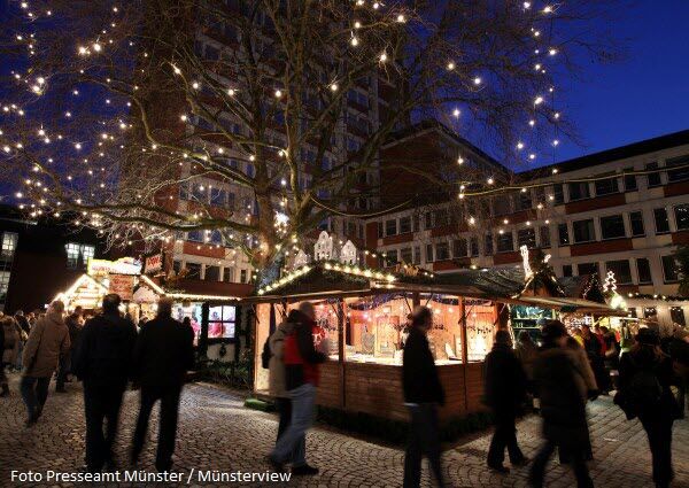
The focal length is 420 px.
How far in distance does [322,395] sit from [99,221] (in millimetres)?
11037

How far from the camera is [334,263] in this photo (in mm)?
9336

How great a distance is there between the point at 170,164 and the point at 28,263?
80.9ft

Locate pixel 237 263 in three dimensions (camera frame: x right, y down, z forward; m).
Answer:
(-8.41, 1.53, 33.22)

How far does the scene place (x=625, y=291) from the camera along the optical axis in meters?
28.3

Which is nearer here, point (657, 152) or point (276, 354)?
point (276, 354)

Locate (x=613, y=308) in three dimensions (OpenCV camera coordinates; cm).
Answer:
(909, 217, 1431)

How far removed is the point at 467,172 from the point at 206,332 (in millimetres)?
11477

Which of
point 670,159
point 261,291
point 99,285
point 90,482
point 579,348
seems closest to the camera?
point 90,482

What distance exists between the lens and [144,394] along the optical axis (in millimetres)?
4883

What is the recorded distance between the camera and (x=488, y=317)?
1030 centimetres

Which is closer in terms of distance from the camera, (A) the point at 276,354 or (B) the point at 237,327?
(A) the point at 276,354

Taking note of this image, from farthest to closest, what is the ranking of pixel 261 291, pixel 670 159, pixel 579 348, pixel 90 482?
pixel 670 159 → pixel 261 291 → pixel 579 348 → pixel 90 482

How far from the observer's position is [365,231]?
4469cm

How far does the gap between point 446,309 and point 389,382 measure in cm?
263

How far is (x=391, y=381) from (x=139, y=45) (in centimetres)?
1036

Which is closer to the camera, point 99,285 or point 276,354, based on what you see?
point 276,354

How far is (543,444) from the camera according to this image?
4246 mm

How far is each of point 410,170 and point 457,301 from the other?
207 inches

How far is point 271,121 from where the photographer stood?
44.0 ft

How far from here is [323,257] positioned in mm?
10836

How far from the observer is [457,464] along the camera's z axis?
19.7ft

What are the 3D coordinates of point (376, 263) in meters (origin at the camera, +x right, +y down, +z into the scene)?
(3.00, 1.85, 40.25)
